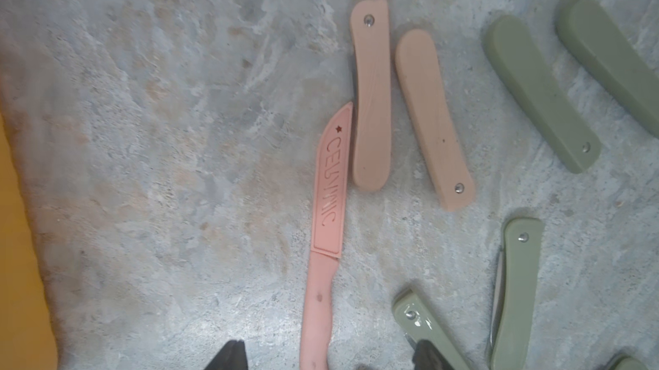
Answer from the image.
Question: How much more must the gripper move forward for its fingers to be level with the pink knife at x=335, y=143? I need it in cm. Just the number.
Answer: 10.2

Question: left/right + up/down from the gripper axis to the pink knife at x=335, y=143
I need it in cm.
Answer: right: 0.2, up: 3.2

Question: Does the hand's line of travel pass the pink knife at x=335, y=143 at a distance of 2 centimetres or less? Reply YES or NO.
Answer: NO

